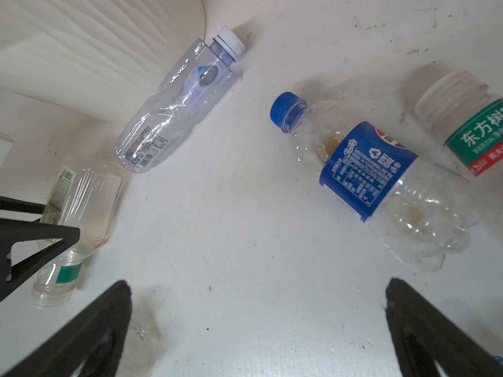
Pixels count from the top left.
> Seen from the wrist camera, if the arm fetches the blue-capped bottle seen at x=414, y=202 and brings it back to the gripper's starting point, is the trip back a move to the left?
Yes.
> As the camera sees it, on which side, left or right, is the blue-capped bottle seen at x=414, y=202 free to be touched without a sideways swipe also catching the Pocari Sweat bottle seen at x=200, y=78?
Right.
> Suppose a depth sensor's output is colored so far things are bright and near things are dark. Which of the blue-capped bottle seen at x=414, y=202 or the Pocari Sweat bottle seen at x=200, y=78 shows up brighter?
The Pocari Sweat bottle.
